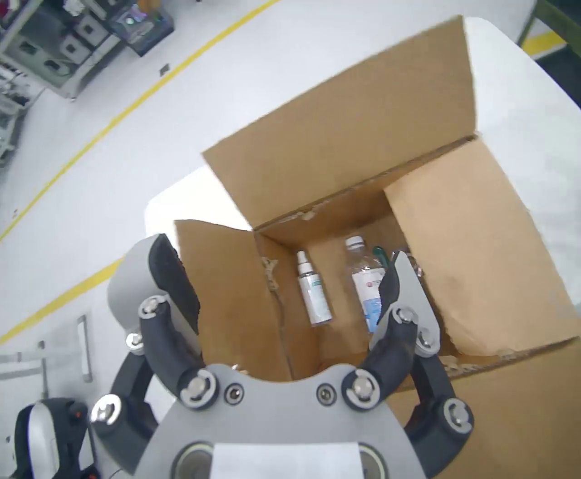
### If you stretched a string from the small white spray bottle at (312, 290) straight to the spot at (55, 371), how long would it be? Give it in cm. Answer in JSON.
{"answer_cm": 248.3}

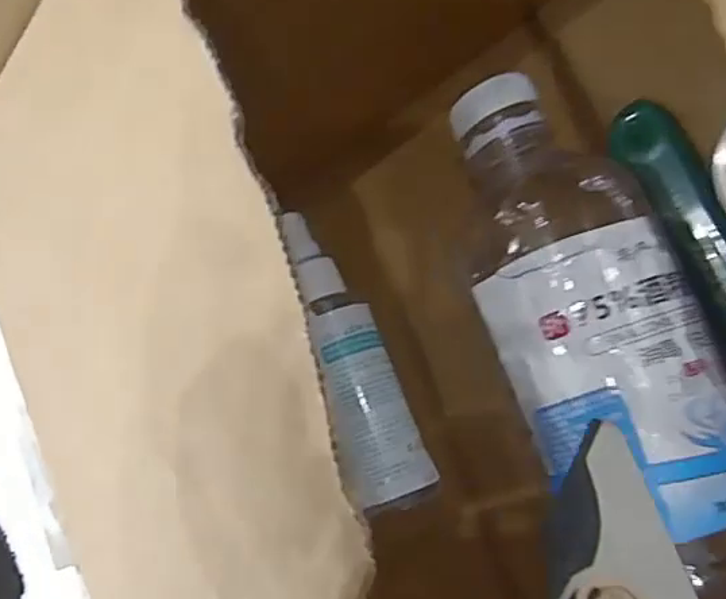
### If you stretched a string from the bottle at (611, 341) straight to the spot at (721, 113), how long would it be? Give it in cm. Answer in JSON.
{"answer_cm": 9.3}

